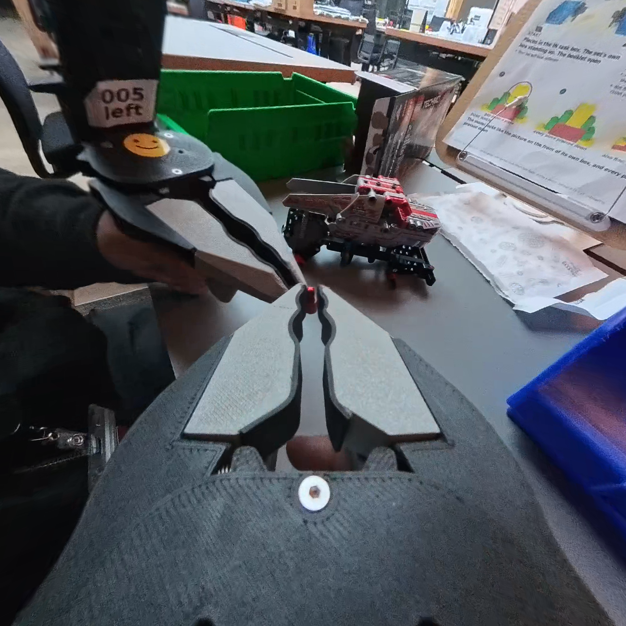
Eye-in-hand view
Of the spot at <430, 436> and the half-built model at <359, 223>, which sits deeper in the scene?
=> It's the half-built model at <359, 223>.
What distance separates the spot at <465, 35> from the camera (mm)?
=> It's 3313 millimeters away.
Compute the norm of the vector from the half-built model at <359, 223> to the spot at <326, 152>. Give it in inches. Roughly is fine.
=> Just about 12 inches.
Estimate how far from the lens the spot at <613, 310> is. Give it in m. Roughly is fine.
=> Somewhere near 0.28 meters.
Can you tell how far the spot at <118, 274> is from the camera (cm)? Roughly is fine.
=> That's 24 centimeters.
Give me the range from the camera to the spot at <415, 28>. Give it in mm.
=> Roughly 1793 millimeters from the viewpoint.
